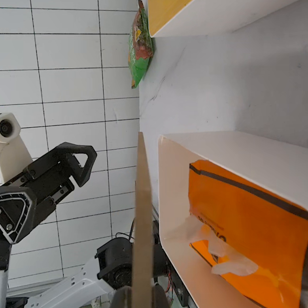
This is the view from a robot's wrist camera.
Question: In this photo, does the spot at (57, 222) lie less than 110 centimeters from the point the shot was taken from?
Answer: yes

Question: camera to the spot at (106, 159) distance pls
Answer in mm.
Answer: approximately 815 millimeters

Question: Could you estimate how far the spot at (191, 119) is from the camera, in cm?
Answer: approximately 43.8 centimeters

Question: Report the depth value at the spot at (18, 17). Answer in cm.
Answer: approximately 64.6 centimeters

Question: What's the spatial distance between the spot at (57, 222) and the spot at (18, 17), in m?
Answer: approximately 0.545 meters

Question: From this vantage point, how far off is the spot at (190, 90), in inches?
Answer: approximately 17.1 inches

